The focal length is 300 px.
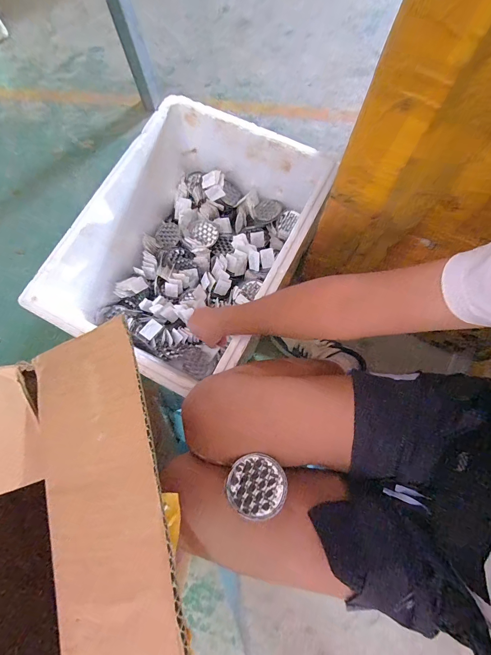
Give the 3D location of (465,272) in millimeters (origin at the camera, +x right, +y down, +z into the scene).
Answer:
(204, -51, 281)

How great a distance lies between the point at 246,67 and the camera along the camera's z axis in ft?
3.341

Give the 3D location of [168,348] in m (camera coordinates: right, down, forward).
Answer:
(-0.204, 0.056, 0.804)

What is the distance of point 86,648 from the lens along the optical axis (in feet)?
0.750

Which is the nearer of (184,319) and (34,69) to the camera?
(184,319)

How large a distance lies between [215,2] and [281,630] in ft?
6.364

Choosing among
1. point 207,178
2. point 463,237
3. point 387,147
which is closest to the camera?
point 387,147

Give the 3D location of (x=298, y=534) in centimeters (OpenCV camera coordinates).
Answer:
(6.8, 26.8, 39.2)

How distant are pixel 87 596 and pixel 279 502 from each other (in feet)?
0.754

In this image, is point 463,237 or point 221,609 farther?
point 221,609

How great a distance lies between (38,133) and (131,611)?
1360mm

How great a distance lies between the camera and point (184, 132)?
0.762 meters

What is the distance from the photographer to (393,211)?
474 millimetres

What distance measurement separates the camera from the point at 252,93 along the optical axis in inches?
42.34

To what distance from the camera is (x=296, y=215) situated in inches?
32.56

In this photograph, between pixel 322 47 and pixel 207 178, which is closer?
pixel 207 178

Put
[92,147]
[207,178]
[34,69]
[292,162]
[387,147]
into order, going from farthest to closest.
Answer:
[34,69] → [92,147] → [207,178] → [292,162] → [387,147]

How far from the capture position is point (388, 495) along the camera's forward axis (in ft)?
1.357

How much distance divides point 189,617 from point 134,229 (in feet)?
3.070

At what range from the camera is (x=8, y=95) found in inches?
41.53

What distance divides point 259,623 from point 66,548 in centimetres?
69.8

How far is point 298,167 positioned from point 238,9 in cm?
79.0

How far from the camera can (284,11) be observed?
1.051m
